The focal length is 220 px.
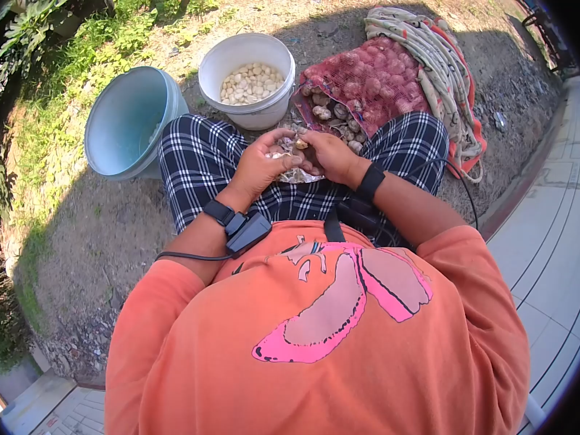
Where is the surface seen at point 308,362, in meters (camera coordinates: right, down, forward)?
(0.017, 0.115, 0.151)

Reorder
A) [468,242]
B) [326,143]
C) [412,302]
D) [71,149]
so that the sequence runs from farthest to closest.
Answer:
[71,149], [326,143], [468,242], [412,302]

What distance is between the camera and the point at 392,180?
0.974 ft

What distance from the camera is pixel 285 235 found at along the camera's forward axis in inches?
12.29

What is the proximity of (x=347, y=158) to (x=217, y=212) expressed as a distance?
202 millimetres

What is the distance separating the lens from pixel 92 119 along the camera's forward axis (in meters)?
0.40

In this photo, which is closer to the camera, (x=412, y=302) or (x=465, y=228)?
(x=412, y=302)

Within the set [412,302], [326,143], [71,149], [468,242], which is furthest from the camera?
[71,149]

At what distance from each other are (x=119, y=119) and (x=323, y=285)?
73.0 cm

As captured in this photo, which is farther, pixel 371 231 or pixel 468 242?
pixel 371 231

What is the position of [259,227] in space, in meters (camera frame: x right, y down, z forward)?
(-0.042, 0.014, 0.306)

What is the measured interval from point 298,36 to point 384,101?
46.8 centimetres

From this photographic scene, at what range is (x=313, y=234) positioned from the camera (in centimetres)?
31.0

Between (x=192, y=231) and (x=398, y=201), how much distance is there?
0.29 m

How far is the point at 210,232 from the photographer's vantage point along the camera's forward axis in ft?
0.94

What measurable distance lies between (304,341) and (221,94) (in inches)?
29.23

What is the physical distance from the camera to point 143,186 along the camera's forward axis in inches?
29.75

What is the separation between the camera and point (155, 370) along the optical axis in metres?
0.12

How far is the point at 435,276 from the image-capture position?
0.18m

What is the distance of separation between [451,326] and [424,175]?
266 millimetres

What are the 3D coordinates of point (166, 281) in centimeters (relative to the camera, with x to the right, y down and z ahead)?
(-15.0, 8.0, 23.7)

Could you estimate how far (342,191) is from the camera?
40.2cm

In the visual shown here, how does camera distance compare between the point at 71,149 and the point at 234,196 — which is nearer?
the point at 234,196
